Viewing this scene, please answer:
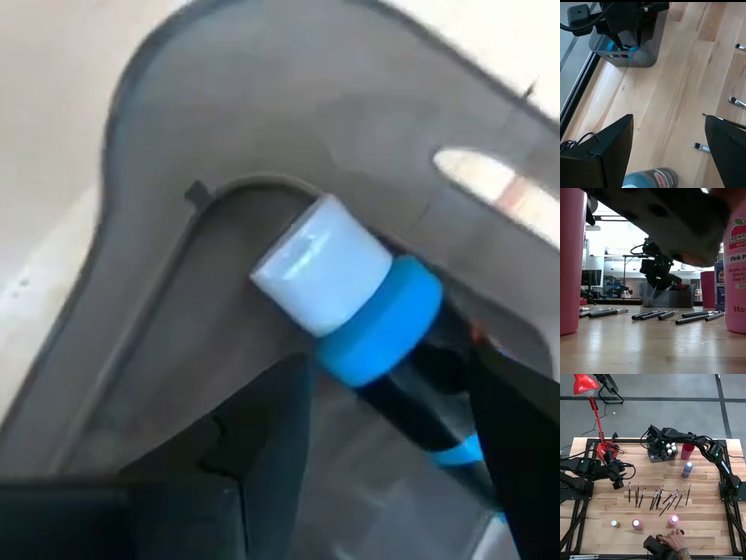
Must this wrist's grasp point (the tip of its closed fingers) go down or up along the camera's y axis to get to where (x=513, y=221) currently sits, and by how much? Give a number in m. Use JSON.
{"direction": "up", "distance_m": 0.036}

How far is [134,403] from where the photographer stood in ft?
0.45

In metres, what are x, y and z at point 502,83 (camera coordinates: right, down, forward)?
(0.067, -0.059, 0.142)

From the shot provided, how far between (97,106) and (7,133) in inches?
0.84

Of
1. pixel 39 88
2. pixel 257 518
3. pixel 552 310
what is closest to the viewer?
pixel 257 518

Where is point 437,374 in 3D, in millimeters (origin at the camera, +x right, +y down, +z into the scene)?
(36, 21, 111)

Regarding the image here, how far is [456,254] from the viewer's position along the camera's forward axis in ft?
0.47

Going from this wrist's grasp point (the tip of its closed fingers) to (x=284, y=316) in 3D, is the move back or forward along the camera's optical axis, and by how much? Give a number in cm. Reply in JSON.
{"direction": "forward", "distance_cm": 3.3}

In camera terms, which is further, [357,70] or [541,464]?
[357,70]

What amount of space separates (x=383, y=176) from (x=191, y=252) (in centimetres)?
5.6

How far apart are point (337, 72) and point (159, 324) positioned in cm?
8.2

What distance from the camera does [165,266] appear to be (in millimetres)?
135

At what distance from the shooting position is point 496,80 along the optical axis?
142 mm

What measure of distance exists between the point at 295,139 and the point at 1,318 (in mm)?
85

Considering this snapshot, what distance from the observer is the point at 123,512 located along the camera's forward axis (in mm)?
37

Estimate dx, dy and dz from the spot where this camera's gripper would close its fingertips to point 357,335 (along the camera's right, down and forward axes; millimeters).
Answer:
(-9, -6, 5)

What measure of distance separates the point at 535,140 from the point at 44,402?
0.15 metres

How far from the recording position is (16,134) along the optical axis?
12.9 cm

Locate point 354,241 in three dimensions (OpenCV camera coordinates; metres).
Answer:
(0.017, -0.009, 0.115)

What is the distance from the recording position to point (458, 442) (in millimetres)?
112

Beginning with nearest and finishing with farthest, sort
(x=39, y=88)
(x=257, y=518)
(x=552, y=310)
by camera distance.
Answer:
(x=257, y=518) < (x=39, y=88) < (x=552, y=310)

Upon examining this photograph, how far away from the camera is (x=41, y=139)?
130 millimetres

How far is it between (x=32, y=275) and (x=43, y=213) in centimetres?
1.5

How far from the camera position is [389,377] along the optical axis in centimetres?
11.1

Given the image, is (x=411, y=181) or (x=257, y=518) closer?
(x=257, y=518)

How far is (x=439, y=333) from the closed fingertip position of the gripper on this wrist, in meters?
0.01
